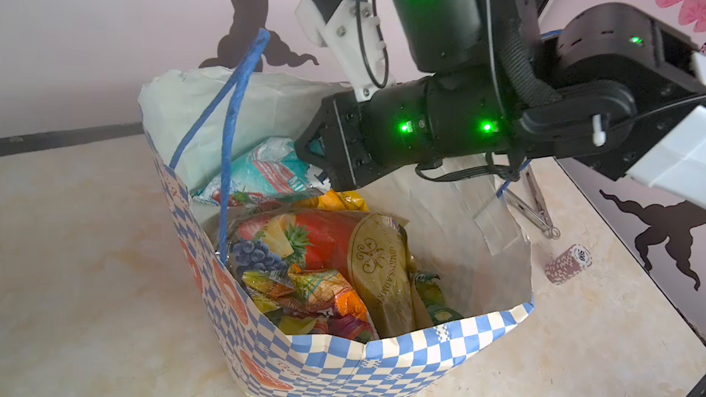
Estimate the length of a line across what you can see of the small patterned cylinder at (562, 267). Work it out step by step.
Physical span ≈ 7.5 cm
Edges: (548, 277), (588, 251)
Apparent span = √((588 - 548)² + (277 - 251)²) = 48 px
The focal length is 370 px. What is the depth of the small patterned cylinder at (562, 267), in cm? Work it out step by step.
Distance from the camera = focal length × physical span / apparent span = 370 × 7.5 / 48 = 57.8 cm
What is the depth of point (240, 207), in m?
0.384
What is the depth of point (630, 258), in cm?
73.2
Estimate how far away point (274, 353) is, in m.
0.228
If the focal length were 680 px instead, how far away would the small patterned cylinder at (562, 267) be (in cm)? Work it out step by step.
Distance from the camera = focal length × physical span / apparent span = 680 × 7.5 / 48 = 106.2 cm
